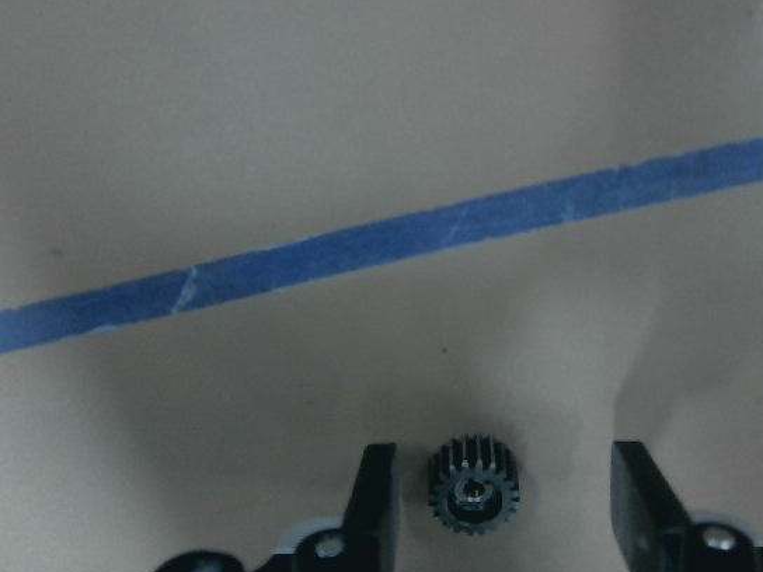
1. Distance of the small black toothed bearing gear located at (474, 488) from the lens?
Estimated at 16.1 cm.
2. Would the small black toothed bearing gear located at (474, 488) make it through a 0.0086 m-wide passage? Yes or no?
No.
